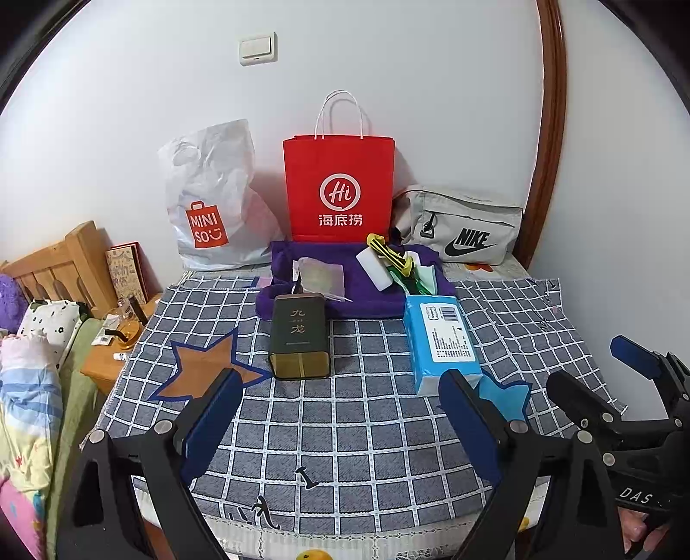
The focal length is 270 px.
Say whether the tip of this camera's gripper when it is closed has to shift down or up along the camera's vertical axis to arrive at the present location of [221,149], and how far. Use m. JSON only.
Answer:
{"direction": "up", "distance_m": 0.304}

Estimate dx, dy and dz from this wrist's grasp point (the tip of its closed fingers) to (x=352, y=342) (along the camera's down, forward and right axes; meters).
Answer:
(0.034, 0.287, 0.020)

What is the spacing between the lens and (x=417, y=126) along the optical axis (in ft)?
1.748

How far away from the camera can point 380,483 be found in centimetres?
24.9

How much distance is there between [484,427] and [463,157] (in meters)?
0.718

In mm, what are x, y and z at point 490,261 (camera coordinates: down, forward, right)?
(-98, 605, 390)

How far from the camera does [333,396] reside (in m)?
0.342

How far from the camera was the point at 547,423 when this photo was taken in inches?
10.83

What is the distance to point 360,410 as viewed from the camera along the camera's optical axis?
32.6 cm

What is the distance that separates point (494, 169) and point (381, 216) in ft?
1.289

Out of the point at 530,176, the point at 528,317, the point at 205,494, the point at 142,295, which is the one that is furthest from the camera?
the point at 142,295

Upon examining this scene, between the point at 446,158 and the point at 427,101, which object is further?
the point at 446,158

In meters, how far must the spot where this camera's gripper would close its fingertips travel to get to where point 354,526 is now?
0.222

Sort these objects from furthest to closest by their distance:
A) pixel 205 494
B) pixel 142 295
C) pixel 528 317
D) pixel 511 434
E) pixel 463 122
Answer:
pixel 142 295 > pixel 463 122 > pixel 528 317 > pixel 205 494 > pixel 511 434

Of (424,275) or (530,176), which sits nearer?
(424,275)

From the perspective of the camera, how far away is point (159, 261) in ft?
2.387

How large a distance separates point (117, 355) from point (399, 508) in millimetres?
764

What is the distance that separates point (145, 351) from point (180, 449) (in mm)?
426

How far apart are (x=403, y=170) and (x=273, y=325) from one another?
0.509 meters

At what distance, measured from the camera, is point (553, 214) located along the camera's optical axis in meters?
0.576

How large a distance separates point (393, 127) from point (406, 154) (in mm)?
78

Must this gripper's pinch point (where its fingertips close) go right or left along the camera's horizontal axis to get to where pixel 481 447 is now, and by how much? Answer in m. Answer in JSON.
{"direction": "right", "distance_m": 0.047}

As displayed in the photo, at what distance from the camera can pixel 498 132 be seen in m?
0.524

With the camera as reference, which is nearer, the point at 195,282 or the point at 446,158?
the point at 195,282

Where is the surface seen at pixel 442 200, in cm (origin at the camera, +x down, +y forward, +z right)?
(-22.7, 54.4, 23.1)

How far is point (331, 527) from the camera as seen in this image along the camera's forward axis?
0.204 meters

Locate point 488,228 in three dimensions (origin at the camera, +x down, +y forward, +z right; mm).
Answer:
(-173, 557, 359)
